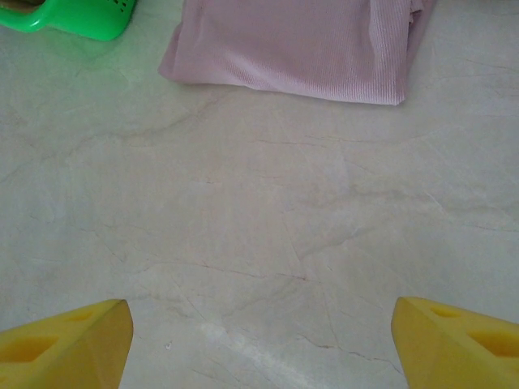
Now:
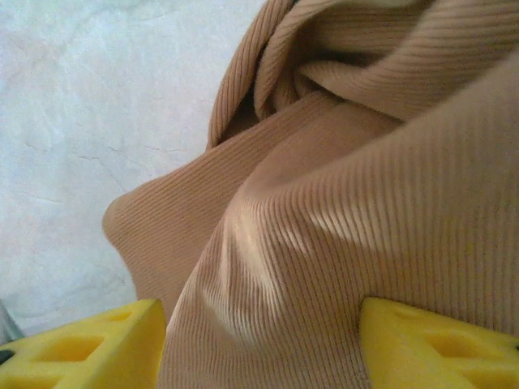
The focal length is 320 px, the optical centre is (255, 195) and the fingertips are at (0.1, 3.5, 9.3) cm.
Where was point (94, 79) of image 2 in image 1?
[94, 176]
